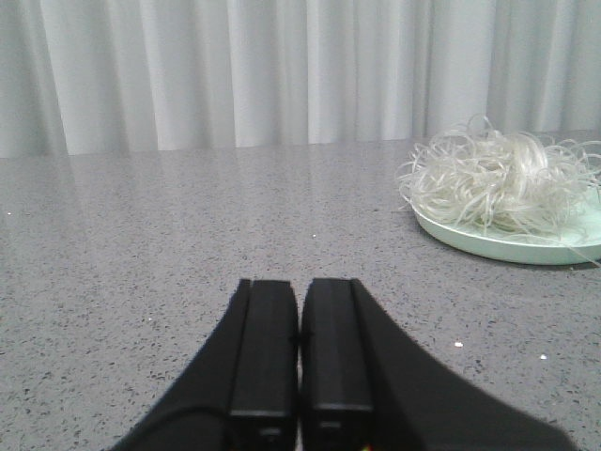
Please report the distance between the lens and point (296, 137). The depth is 31.5 in.
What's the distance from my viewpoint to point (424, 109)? 32.2 in, roughly.
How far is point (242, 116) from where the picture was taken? 30.6 in, roughly.
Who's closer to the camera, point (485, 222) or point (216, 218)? Point (485, 222) is nearer.
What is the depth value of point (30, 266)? I'd estimate 15.2 in.
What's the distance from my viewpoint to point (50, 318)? Somewhere near 12.1 in.
